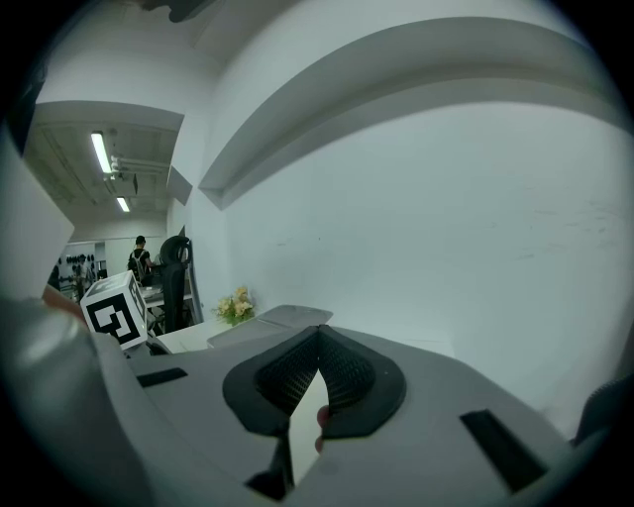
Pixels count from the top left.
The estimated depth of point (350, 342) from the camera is 8 cm.
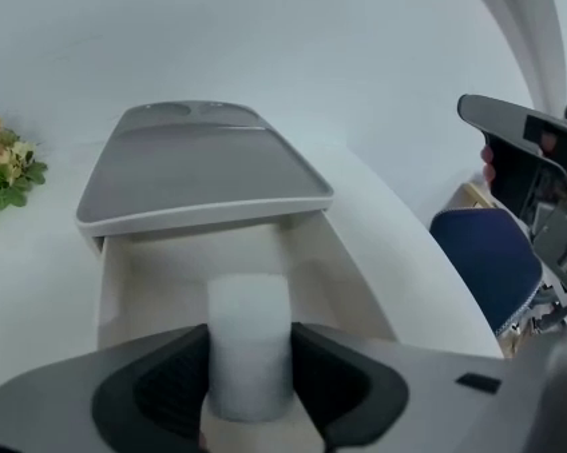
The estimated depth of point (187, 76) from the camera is 27 cm.
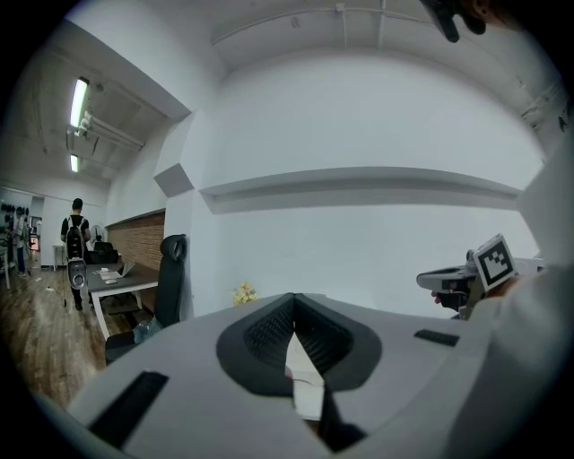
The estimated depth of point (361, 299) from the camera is 66 cm.
